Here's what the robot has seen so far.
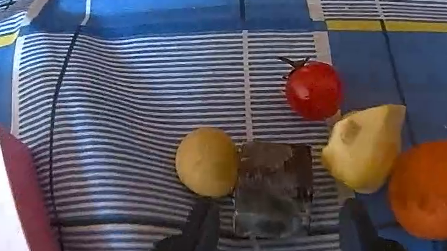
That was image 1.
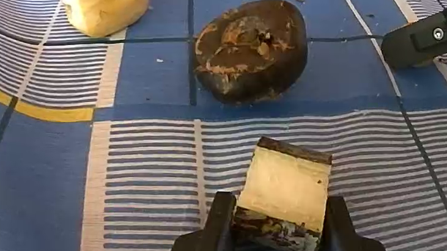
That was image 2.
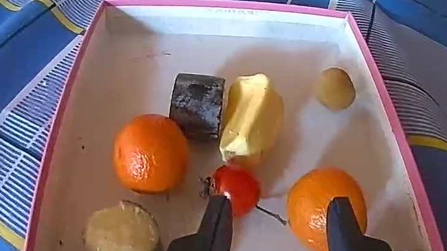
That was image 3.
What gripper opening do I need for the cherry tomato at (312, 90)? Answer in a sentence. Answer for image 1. To fit around the cherry tomato at (312, 90), the fingers should spread 2.6 cm.
